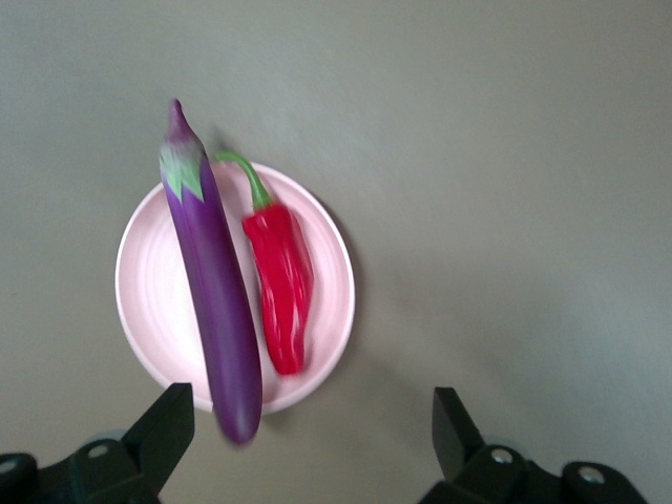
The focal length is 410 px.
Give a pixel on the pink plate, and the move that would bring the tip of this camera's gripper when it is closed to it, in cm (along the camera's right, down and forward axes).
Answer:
(147, 295), offset (-15.3, -2.9, 18.1)

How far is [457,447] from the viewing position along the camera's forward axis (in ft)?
0.385

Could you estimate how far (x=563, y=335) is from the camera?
0.995 ft

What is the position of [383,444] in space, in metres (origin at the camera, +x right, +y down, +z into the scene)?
(0.037, 0.156, 0.336)

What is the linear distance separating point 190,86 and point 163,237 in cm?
12.8

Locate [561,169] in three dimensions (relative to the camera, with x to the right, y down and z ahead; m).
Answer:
(0.161, -0.063, 0.293)

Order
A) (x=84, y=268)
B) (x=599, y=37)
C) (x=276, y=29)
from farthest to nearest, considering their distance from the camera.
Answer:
(x=84, y=268) → (x=276, y=29) → (x=599, y=37)

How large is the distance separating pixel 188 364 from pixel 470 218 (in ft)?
0.858

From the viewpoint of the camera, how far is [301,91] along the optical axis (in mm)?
319

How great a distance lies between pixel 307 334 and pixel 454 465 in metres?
0.218

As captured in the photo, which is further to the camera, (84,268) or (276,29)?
(84,268)

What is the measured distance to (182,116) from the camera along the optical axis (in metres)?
0.285

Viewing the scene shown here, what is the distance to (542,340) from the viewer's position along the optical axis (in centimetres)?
30.6

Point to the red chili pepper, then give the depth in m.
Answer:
(280,286), 0.298 m

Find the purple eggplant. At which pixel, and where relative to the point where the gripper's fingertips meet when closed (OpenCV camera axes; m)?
[216, 305], offset (-0.077, -0.028, 0.125)

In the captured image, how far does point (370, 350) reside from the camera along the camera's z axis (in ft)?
1.084

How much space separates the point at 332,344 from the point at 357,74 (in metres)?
0.210

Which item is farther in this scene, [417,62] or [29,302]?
[29,302]

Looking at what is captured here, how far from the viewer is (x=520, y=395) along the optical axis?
0.313m

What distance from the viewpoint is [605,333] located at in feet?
0.978
